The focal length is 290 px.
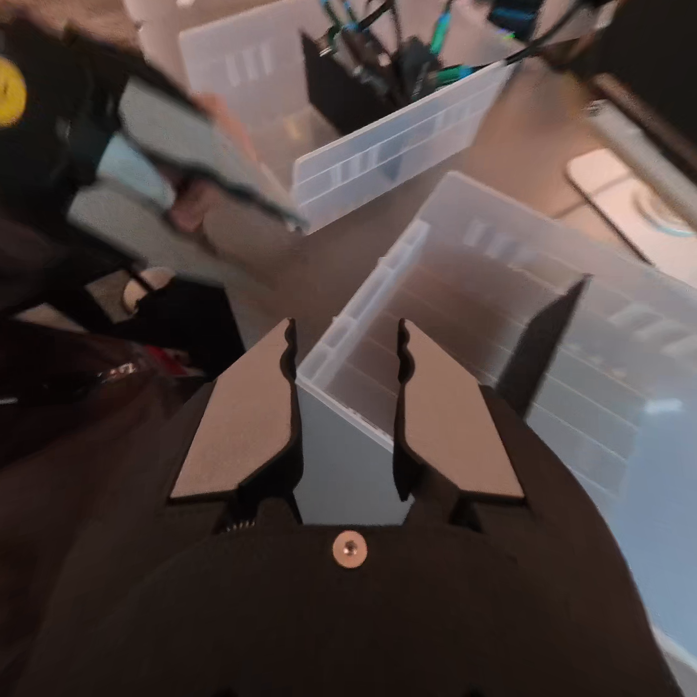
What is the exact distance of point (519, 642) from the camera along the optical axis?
0.040 metres

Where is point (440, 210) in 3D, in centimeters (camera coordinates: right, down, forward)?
(8.4, -12.6, 26.7)

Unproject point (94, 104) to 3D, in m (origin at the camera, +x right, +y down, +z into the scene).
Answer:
(-0.117, -0.112, 0.134)

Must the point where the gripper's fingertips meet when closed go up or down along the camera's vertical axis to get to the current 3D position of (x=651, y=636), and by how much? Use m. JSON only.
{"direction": "down", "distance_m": 0.058}

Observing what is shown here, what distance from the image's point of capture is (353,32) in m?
0.298

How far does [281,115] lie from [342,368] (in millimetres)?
364

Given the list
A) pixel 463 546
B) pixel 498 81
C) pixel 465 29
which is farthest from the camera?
pixel 465 29

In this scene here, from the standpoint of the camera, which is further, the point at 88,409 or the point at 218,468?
the point at 88,409

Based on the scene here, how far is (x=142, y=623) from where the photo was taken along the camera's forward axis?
0.042m

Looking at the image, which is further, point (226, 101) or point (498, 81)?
point (226, 101)

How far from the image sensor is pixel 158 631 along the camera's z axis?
1.61 inches

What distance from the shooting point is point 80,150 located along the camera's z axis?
0.138 meters

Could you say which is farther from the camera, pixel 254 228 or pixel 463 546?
pixel 254 228

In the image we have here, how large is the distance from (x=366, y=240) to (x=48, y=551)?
0.381 meters

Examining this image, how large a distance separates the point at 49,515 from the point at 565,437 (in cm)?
42.4

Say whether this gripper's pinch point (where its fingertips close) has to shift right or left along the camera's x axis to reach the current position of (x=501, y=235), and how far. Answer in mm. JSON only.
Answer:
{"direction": "right", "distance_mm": 134}

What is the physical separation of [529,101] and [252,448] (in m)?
0.607

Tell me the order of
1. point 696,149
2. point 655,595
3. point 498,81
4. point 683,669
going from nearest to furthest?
point 683,669
point 655,595
point 696,149
point 498,81

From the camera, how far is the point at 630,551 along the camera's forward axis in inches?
9.29

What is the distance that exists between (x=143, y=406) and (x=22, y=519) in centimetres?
11.1

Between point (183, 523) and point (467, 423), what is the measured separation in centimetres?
6.9

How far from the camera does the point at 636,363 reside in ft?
0.890

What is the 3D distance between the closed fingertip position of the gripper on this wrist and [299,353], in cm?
14.4

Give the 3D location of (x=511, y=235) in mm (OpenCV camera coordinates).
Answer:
(140, -97, 251)

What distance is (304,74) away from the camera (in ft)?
1.236

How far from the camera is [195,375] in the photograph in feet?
1.297

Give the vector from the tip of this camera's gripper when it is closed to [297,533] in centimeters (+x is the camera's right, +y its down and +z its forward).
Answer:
(-0.8, 4.7, -10.1)
